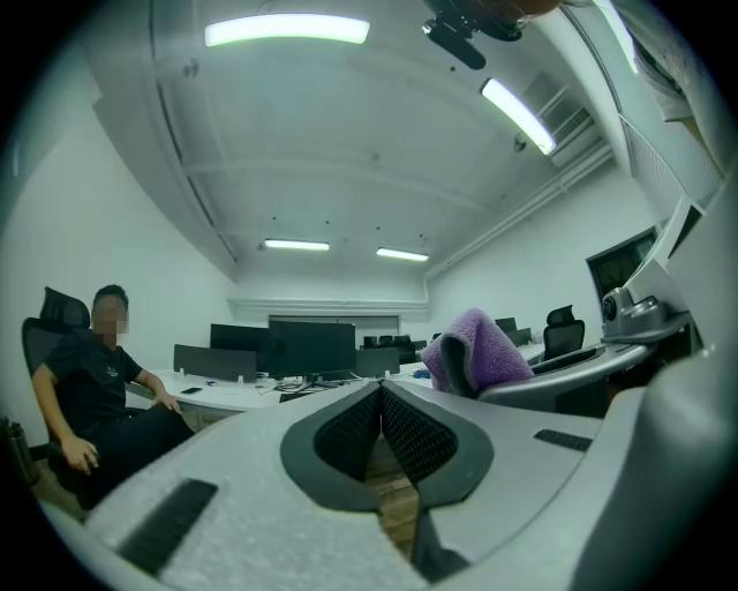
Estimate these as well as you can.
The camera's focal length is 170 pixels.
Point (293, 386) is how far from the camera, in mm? About 1142 mm from the camera.
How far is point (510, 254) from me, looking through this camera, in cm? About 283 cm from the camera.
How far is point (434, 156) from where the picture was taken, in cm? 207 cm from the camera.
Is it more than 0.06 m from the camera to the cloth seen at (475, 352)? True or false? True
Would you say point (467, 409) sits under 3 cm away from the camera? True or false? False
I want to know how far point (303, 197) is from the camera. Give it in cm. Around 272 cm.
